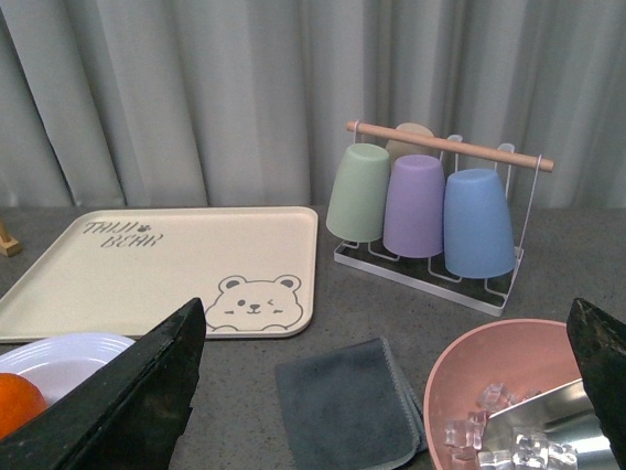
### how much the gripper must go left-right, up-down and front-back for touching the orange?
27.4 centimeters to the left / 24.3 centimeters down / 15.3 centimeters forward.

